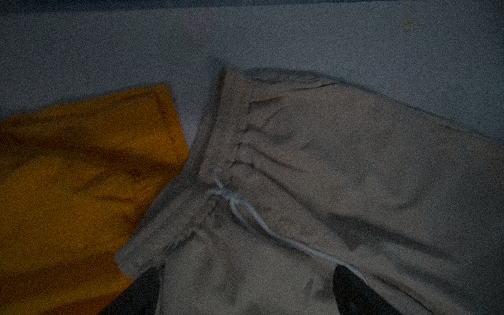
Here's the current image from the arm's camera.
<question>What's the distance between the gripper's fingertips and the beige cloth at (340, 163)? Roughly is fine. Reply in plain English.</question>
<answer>Distance from the fingertips to the beige cloth at (340, 163): 10 inches.</answer>
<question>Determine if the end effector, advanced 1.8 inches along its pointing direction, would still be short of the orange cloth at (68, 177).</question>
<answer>Yes.</answer>
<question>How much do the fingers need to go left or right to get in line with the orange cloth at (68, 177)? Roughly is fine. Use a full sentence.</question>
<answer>The off-center distance of the orange cloth at (68, 177) from the gripper centerline is 7 inches to the left.</answer>
